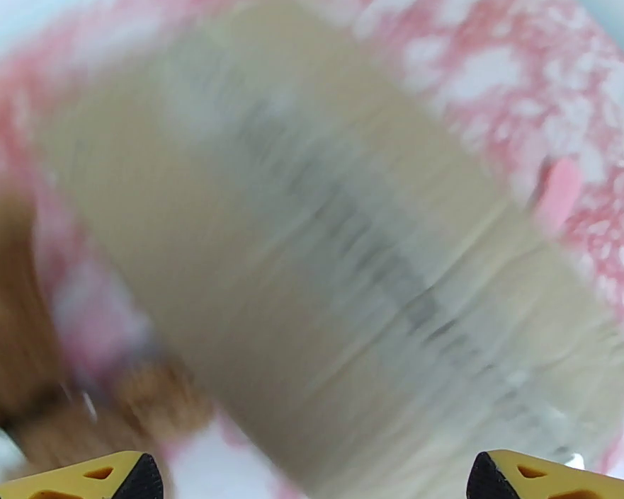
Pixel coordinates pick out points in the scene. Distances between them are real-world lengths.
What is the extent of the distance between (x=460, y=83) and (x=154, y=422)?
36.7 centimetres

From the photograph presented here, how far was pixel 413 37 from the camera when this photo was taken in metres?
0.406

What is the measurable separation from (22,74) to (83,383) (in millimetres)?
258

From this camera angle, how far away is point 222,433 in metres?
0.279

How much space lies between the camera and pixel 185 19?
1.201 feet

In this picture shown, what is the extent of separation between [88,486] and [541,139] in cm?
44.0

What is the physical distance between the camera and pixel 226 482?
10.62 inches

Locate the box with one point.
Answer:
(333, 245)

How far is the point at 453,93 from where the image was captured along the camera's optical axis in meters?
0.393

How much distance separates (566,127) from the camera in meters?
0.413

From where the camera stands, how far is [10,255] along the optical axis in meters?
0.222

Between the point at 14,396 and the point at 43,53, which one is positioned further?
the point at 43,53

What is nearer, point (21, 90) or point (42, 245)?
point (42, 245)

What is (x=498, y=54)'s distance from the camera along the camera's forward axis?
1.388 ft

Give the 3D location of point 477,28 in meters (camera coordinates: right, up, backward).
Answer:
(0.170, 0.227, -0.430)

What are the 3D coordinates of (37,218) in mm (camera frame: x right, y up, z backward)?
(-193, 21, -295)

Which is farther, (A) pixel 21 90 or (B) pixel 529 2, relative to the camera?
(B) pixel 529 2

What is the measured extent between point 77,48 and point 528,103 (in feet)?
1.361
